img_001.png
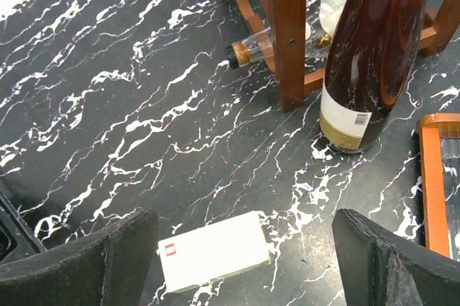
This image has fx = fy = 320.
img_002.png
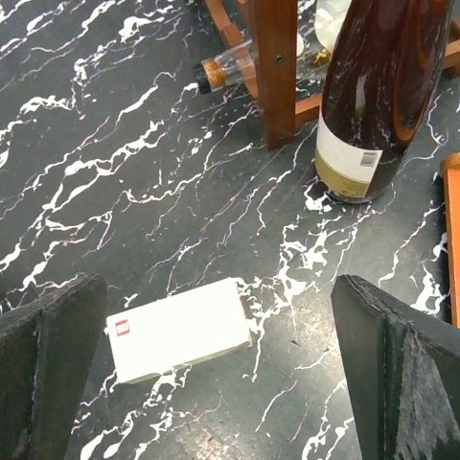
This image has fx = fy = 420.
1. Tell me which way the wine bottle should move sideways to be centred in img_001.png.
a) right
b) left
b) left
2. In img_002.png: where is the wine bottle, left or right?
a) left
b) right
b) right
